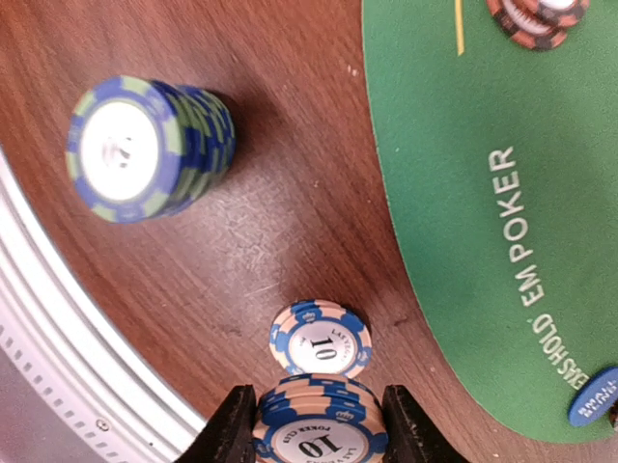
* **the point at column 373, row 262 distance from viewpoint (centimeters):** 12.4
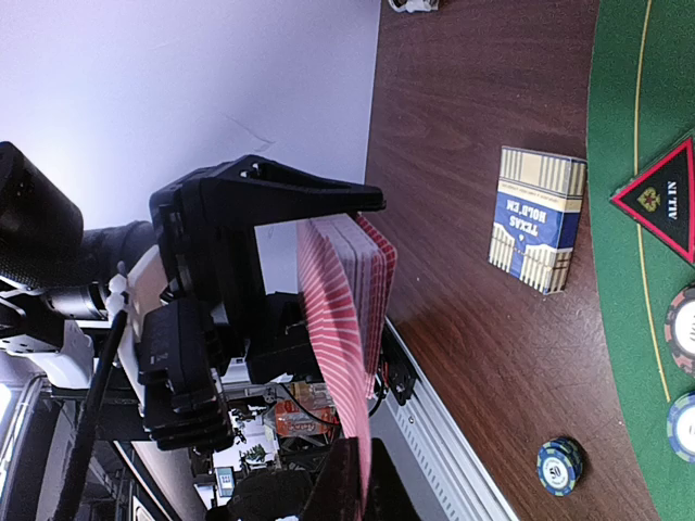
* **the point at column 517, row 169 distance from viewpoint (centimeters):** 23.5
